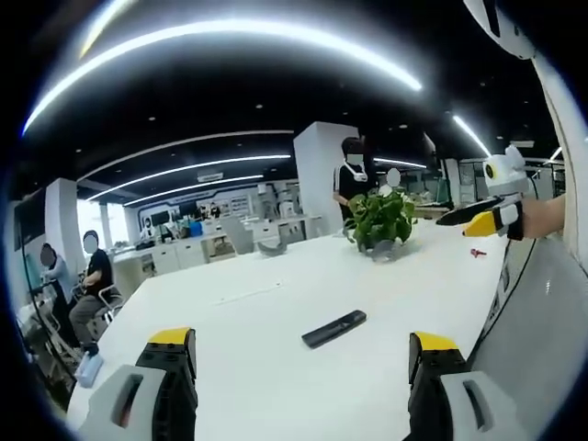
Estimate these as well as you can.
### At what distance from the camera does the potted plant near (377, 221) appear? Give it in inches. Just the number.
32.5

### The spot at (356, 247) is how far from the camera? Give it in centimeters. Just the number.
99.6

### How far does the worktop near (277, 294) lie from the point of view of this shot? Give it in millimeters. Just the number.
597

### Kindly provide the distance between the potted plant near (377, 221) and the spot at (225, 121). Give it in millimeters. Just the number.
3213

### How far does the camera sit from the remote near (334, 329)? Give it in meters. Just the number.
0.367

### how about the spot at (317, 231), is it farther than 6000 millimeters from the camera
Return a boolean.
False

